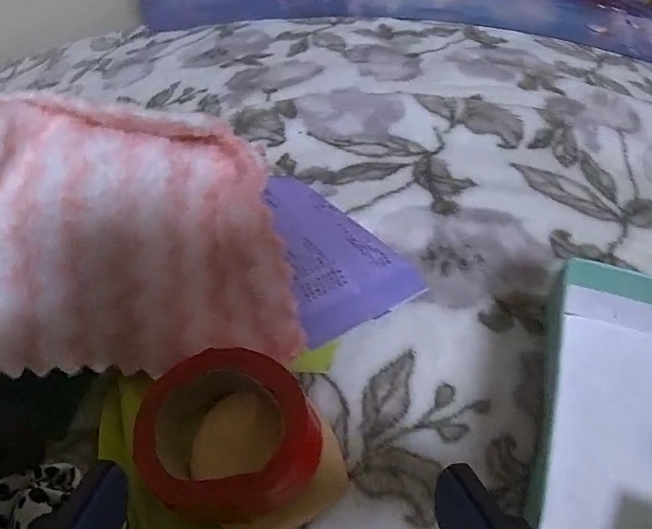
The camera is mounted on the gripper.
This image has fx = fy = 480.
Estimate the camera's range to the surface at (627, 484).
Around 12.8 cm.
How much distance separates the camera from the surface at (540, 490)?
The surface at (540, 490) sits about 11.2 cm away.
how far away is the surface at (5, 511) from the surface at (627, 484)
About 19.8 cm apart.
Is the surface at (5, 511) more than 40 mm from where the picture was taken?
yep
